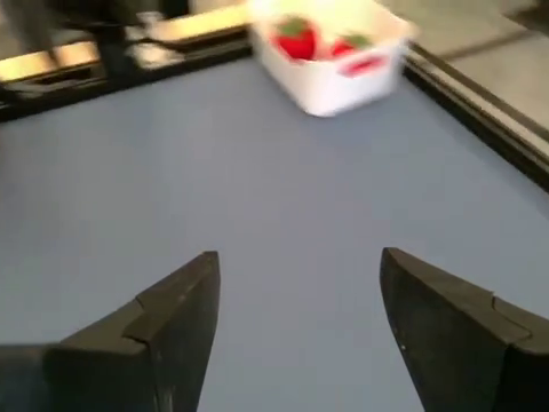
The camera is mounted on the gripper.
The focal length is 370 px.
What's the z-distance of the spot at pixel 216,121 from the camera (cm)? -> I'd estimate 47.2 centimeters.
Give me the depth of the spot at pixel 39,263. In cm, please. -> About 34.6 centimeters.
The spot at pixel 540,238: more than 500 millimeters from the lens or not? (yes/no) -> No
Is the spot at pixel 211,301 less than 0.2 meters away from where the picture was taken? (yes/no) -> Yes
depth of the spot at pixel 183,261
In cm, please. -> Approximately 34.2 centimeters.
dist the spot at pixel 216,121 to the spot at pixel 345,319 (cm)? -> Just about 29.2 centimeters.
